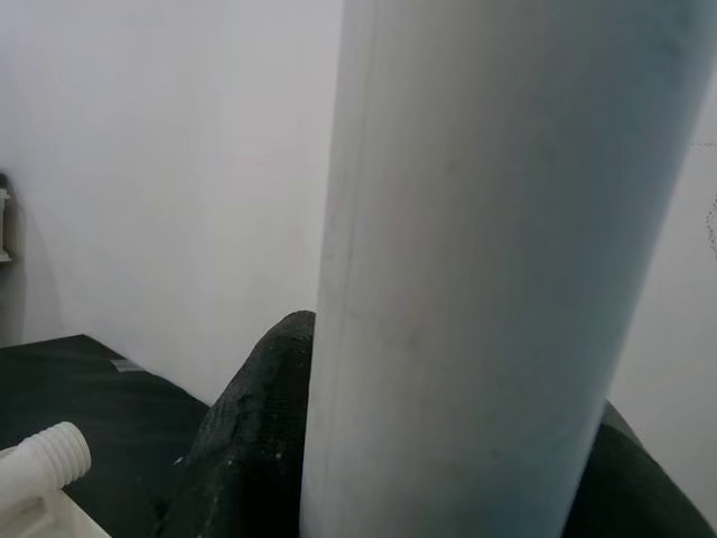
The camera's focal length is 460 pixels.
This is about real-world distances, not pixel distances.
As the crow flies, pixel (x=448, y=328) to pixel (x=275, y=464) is 0.029 m.
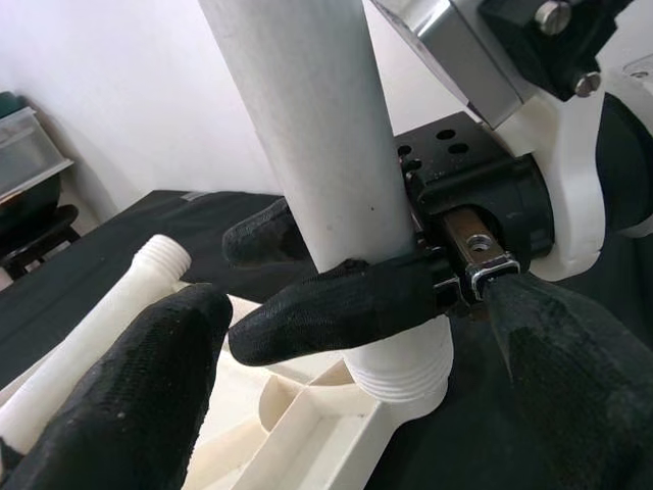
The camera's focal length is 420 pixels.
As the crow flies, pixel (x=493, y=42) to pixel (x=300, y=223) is 0.071 m.
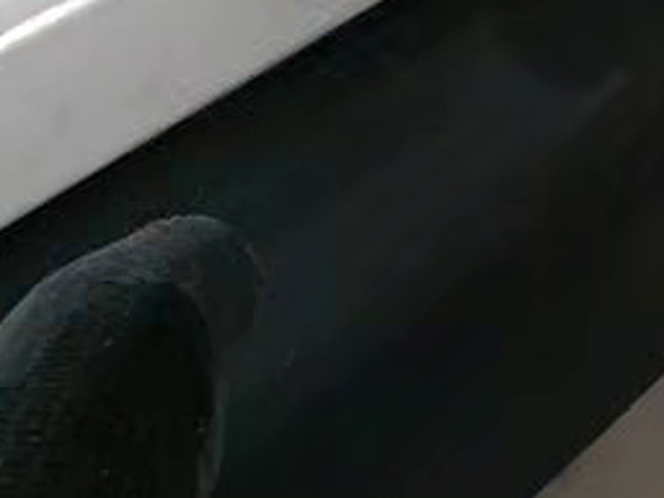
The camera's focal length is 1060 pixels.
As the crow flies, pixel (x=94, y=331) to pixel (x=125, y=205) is 0.115 m.
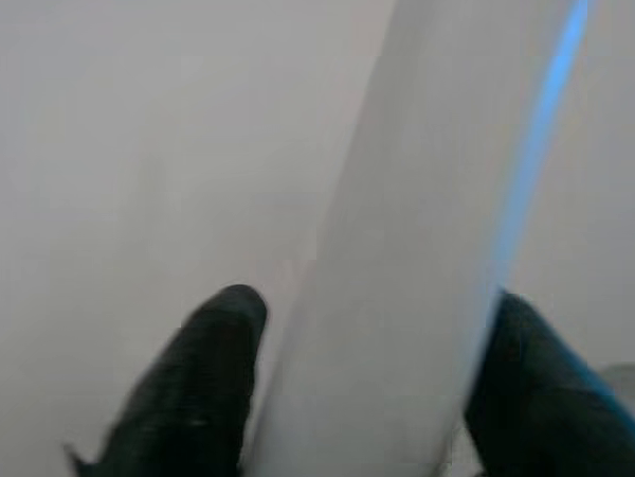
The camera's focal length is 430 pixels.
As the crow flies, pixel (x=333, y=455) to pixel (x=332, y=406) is 0.007 m.
